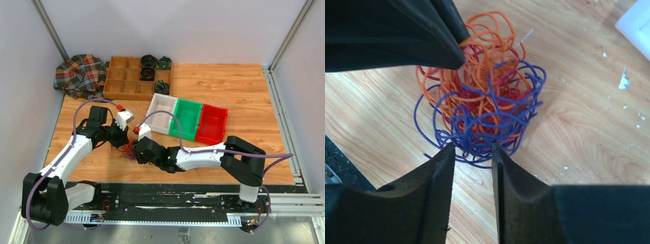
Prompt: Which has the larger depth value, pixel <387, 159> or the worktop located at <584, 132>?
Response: Pixel <387, 159> sits farther back.

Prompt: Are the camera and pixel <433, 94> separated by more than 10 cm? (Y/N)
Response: Y

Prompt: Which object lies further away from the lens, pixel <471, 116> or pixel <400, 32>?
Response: Pixel <471, 116> is further.

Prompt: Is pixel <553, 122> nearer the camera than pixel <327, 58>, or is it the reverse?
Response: Pixel <327, 58>, it seems.

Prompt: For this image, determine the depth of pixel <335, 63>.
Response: 9.6 cm, roughly.

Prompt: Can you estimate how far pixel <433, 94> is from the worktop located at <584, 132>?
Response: The distance is about 14.5 cm.

